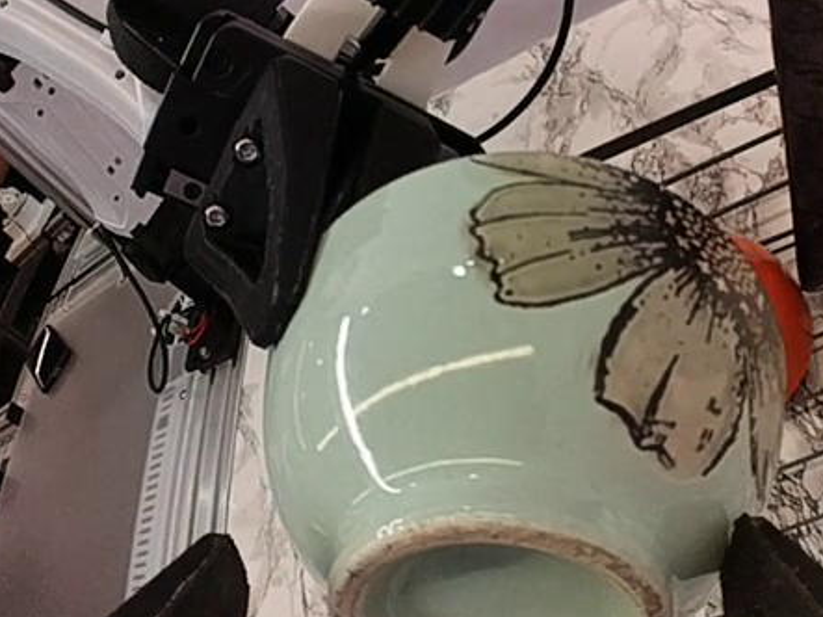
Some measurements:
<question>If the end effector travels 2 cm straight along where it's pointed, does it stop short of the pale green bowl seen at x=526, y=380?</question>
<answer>No</answer>
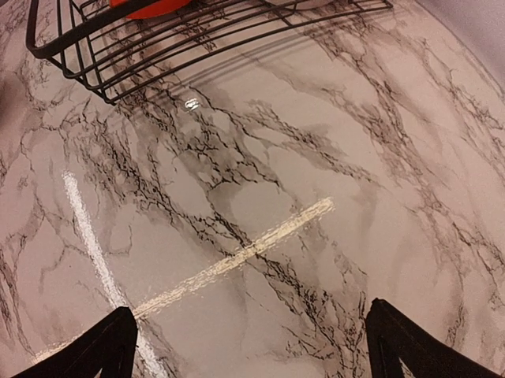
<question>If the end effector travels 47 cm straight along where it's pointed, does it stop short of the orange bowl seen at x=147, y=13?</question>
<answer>No</answer>
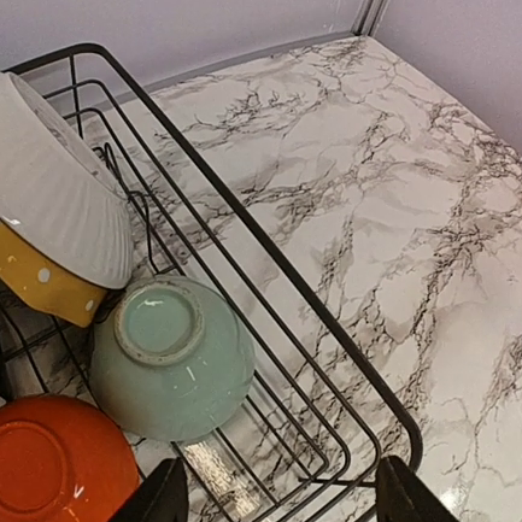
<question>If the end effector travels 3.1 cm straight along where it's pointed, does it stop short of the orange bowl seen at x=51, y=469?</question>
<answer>Yes</answer>
